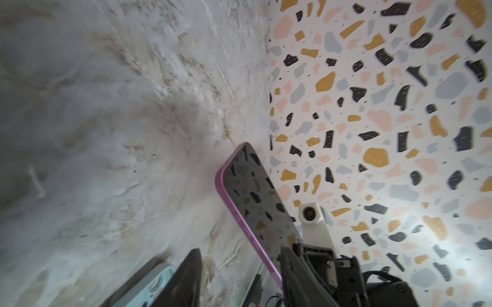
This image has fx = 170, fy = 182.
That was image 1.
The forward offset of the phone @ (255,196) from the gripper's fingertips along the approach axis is six centimetres.
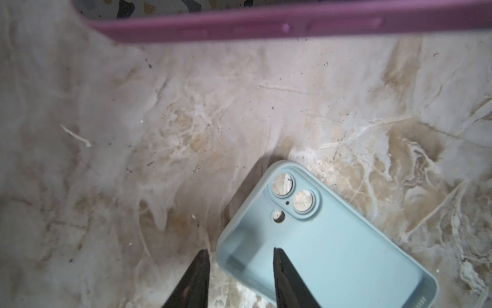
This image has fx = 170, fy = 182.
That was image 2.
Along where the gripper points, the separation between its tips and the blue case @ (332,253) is two centimetres.
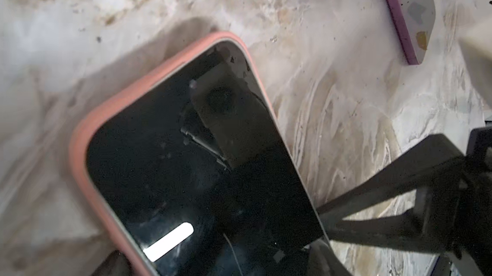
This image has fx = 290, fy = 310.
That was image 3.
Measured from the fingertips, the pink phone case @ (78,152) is six centimetres away.
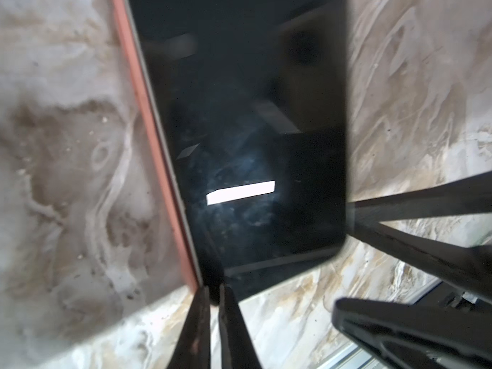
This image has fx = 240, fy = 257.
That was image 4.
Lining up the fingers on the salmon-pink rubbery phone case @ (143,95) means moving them two centimetres left and seven centimetres up.
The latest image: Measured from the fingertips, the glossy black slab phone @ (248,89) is eight centimetres away.
